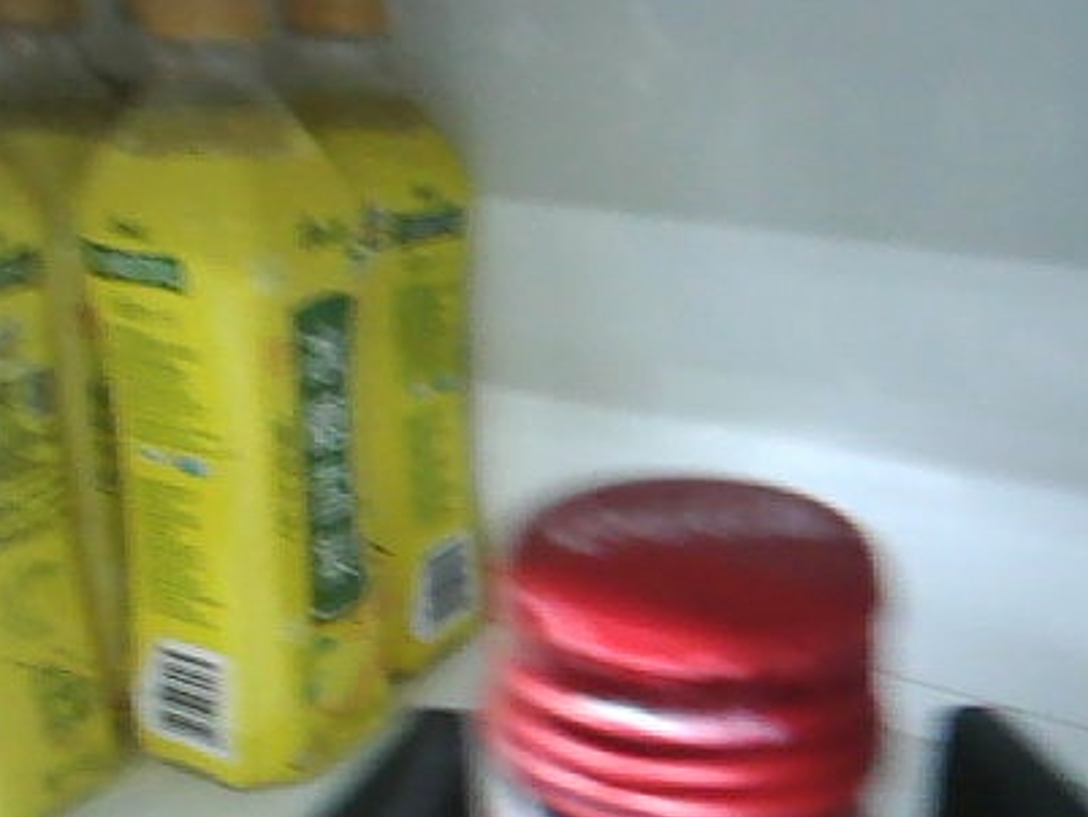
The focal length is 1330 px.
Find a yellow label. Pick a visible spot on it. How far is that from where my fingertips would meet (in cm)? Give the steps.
Where the fingertips would meet: at (712, 799), depth ≈ 12.0 cm
Yellow label: at (221, 267), depth ≈ 33.3 cm
Ahead = object depth − fingertip depth = 33.3 − 12.0 = 21.3 cm
Right of the fingertips ≈ -12.2 cm
Down from the fingertips ≈ -8.0 cm
Total distance = √(ahead² + right² + down²) = √(21.3² + (-12.2)² + (-8.0)²) = 25.8 cm
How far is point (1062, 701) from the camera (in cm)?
41.1
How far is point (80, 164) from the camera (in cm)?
34.5
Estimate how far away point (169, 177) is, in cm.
33.0
